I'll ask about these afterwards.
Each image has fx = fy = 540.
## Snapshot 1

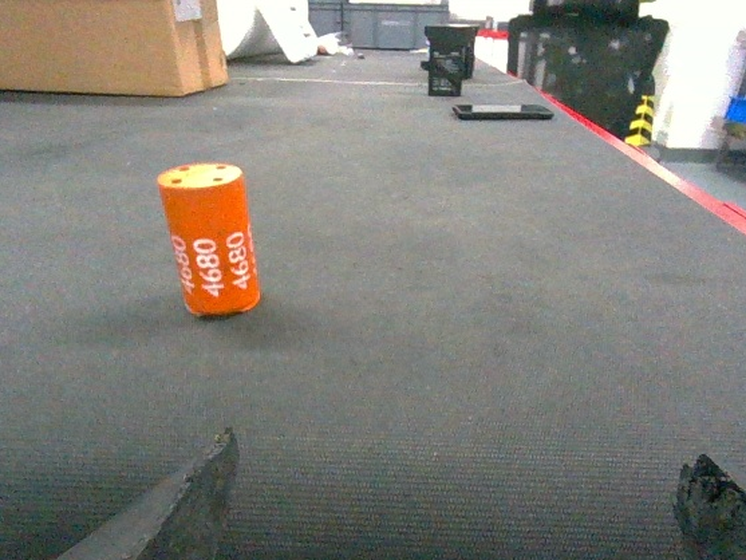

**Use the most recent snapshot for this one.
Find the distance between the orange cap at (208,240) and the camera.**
The range from the camera to the orange cap at (208,240) is 291 mm.

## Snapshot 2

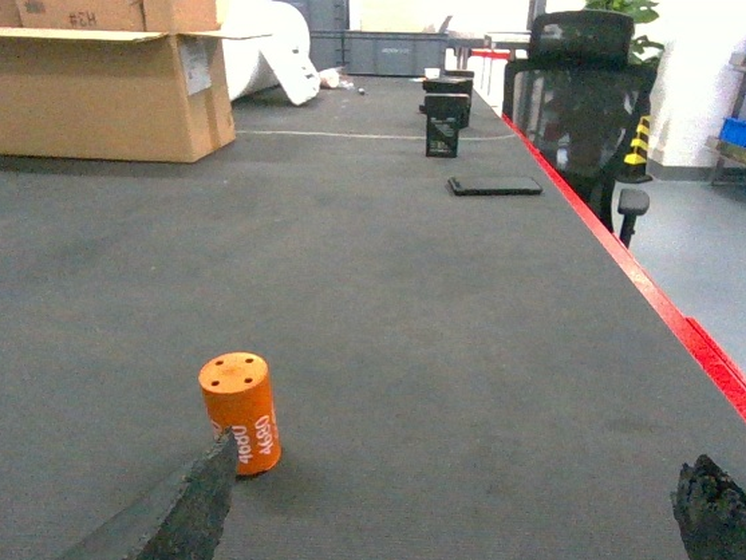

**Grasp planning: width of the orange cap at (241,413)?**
Side to side, the width of the orange cap at (241,413) is about 41 mm.

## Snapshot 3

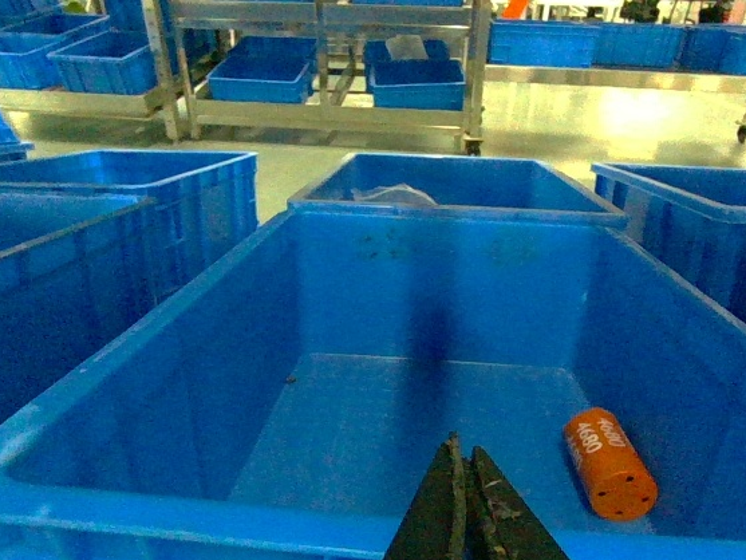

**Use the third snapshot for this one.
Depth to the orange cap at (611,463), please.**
The distance between the camera and the orange cap at (611,463) comes out to 364 mm.

